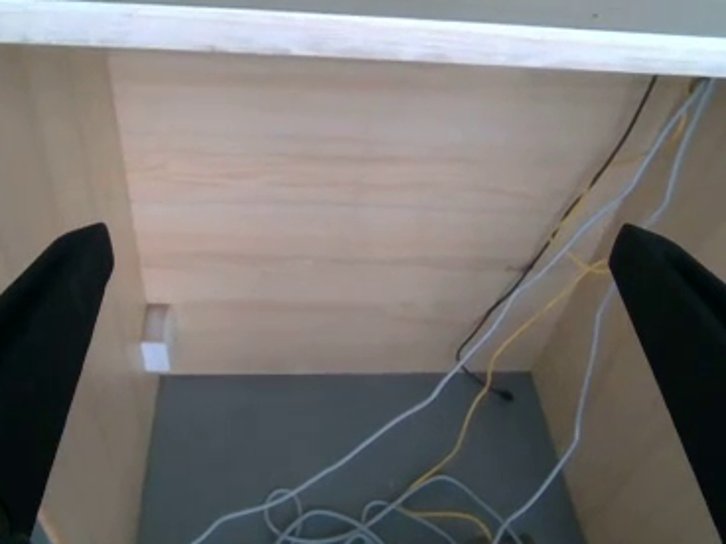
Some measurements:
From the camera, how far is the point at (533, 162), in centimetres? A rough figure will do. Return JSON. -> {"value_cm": 92}
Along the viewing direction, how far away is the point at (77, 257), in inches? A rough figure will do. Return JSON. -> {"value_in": 4}
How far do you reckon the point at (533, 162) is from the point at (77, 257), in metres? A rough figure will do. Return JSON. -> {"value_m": 0.87}
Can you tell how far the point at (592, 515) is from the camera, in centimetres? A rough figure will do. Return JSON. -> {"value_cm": 109}
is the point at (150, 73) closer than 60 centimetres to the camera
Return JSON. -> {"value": false}
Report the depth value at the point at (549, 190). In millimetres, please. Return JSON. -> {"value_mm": 963}
